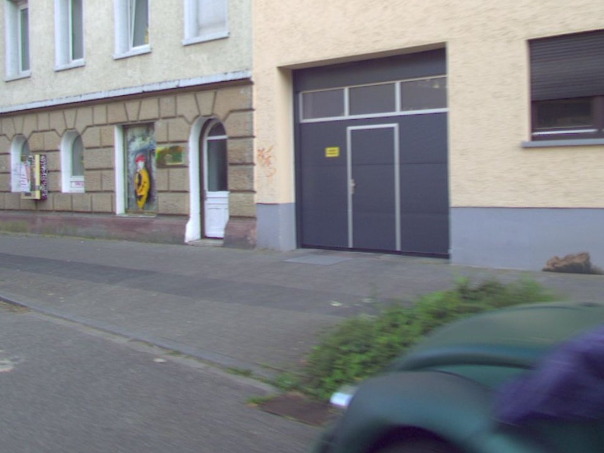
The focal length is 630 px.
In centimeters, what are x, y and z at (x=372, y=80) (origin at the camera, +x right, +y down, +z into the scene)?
(113, -226, 994)

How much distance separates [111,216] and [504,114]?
869 centimetres

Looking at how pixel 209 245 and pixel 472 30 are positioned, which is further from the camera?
pixel 209 245

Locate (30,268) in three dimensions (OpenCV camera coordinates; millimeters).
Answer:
(-4399, 651, 10460)

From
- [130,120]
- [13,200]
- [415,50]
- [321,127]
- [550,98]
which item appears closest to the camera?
[550,98]

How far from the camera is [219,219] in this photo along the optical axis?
40.0 feet

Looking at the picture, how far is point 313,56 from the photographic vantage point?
10.1 meters

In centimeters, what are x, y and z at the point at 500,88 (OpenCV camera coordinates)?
(264, -178, 824)

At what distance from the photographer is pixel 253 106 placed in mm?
10885

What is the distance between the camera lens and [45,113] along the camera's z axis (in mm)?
14945

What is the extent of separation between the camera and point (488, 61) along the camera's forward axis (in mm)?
8304

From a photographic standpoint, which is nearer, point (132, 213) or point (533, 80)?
point (533, 80)

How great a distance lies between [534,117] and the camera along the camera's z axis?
812 cm

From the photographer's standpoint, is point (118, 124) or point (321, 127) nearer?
point (321, 127)

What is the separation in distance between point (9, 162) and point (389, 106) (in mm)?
10805

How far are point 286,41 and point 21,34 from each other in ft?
30.2

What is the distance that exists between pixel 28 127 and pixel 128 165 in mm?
3587

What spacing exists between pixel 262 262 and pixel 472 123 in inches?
148

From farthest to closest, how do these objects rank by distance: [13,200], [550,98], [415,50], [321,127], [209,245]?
1. [13,200]
2. [209,245]
3. [321,127]
4. [415,50]
5. [550,98]

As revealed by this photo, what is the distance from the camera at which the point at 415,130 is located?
9.60 meters

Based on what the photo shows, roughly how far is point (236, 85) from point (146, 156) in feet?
10.1

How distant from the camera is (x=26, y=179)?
15.0 m

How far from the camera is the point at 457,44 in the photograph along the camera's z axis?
8.53m
